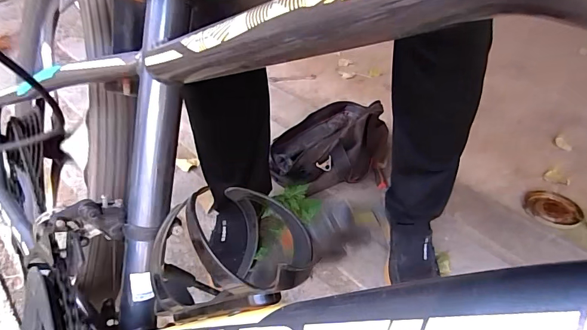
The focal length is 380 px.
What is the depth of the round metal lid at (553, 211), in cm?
91.0
